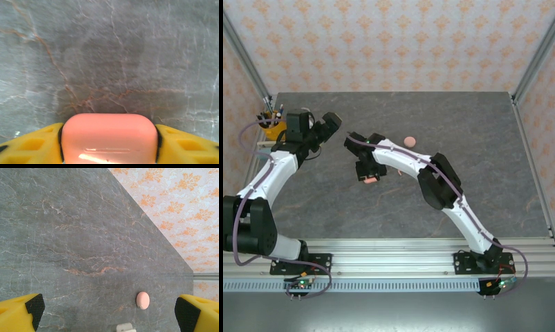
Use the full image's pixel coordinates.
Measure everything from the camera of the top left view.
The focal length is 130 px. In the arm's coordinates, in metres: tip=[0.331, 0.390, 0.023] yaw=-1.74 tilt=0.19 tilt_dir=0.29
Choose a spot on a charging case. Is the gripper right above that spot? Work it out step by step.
Charging case: at (108, 131)
Spot straight below the gripper: (111, 131)
Error right in the picture ~ 0.000 m
Error up in the picture ~ 0.012 m
Picture right, in the arm's axes = (cos(yaw), sin(yaw)) = (cos(-1.74), sin(-1.74)) = (-0.168, -0.986)
Picture up, in the arm's axes = (-sin(yaw), cos(yaw)) = (0.986, -0.168)
Move = error right * picture right + error up * picture up = 0.000 * (-0.168, -0.986) + 0.012 * (0.986, -0.168) = (0.012, -0.002) m
Target = tip + move = (0.331, 0.390) + (0.012, -0.002) = (0.343, 0.388) m
Length of the move = sqrt(0.012**2 + (-0.002)**2) = 0.012 m
Lined up (within 0.02 m)? 0.012 < 0.02, so yes
